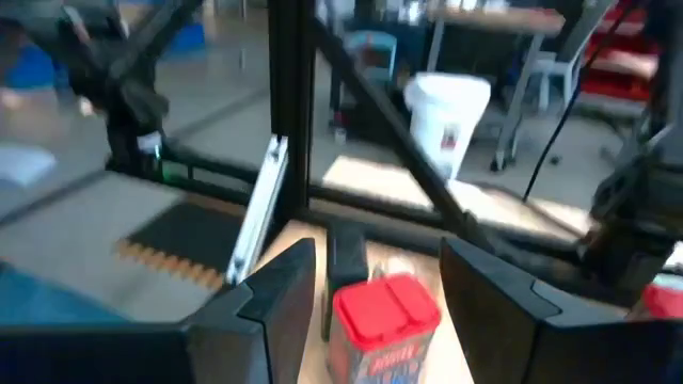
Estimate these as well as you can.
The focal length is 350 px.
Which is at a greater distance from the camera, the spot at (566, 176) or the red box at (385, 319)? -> The spot at (566, 176)
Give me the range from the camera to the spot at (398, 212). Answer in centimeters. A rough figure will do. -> 43 cm
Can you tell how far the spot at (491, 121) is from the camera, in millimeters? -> 2465 mm
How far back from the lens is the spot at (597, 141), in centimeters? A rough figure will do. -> 305 cm
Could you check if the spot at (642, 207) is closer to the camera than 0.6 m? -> Yep
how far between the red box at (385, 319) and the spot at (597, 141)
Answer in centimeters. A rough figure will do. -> 365 cm
